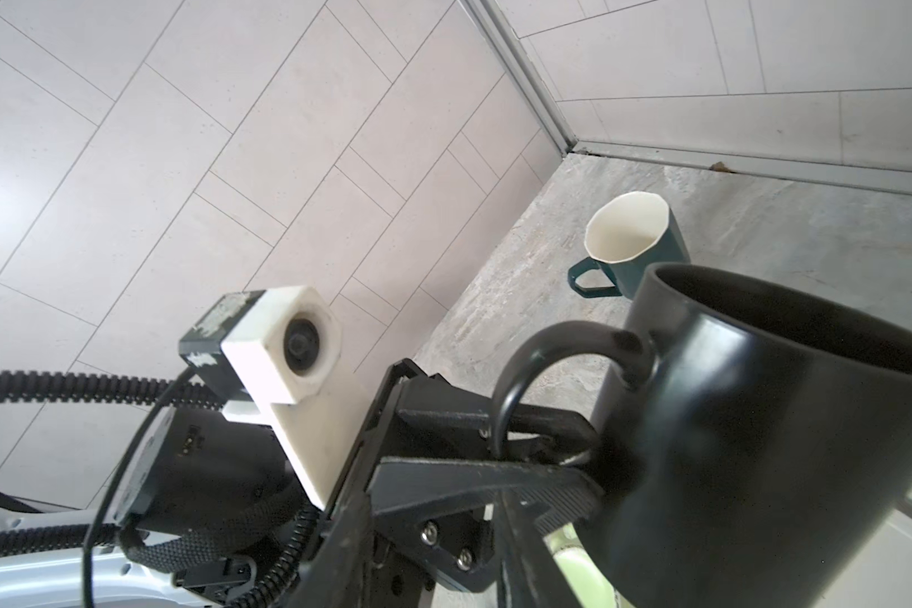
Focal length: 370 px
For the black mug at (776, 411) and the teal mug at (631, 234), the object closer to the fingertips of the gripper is the black mug.
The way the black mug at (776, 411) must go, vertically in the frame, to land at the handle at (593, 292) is up.
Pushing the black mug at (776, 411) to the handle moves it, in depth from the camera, farther
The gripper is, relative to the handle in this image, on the left.
